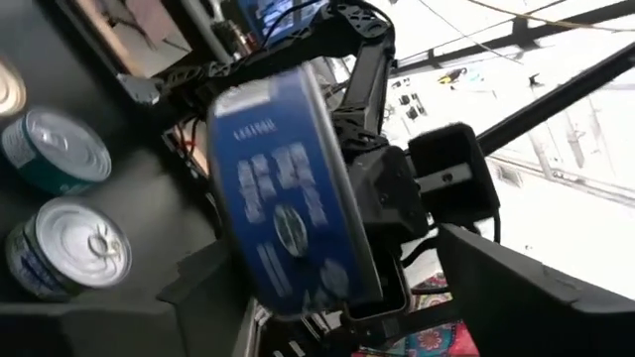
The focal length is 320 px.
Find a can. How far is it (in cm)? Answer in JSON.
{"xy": [288, 198], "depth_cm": 7.8}
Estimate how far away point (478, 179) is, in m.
0.20
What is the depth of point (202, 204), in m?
0.58
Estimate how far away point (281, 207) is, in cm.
7.8
